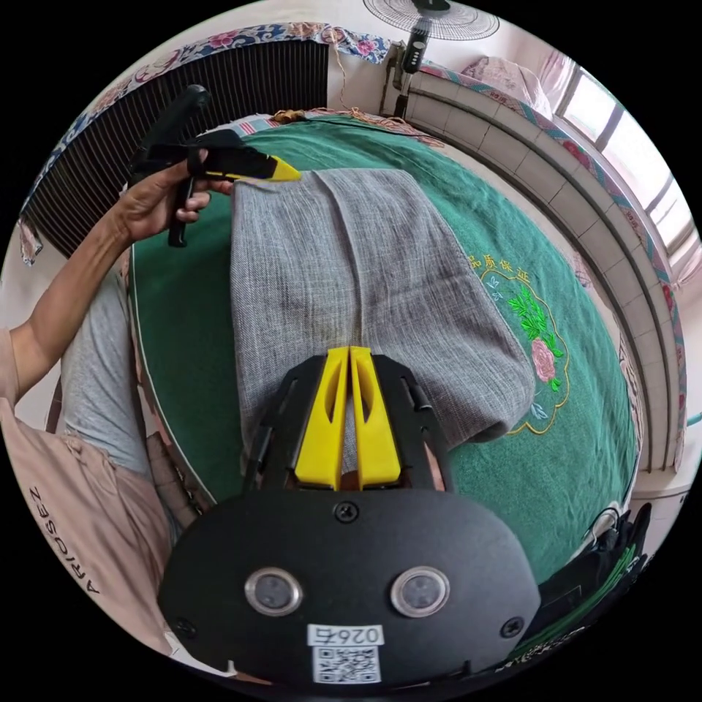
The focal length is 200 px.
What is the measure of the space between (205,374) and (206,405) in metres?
0.048

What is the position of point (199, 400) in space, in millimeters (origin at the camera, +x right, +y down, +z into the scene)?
(-227, 64, 260)

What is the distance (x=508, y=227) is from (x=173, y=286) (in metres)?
0.860

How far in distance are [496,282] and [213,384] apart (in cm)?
58.9

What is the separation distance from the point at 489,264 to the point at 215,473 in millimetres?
676

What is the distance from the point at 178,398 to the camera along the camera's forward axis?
0.840ft

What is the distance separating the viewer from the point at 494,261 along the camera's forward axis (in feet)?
1.302

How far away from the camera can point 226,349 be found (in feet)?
0.928

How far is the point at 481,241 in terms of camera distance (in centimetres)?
41.2

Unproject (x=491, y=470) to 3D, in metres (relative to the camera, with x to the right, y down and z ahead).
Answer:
(0.248, 0.198, 0.278)

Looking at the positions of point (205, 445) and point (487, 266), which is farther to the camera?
point (487, 266)

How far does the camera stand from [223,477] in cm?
23.7

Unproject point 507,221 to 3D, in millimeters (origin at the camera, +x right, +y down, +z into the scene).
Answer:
(482, -413, 433)

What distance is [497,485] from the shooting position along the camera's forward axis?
27.0 centimetres

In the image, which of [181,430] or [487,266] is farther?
[487,266]

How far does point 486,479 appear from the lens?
274mm

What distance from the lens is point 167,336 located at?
275mm

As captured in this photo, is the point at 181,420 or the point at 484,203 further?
the point at 484,203

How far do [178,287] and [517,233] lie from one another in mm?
871

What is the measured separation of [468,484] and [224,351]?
45.0 centimetres

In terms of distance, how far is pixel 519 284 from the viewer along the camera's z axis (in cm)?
38.3
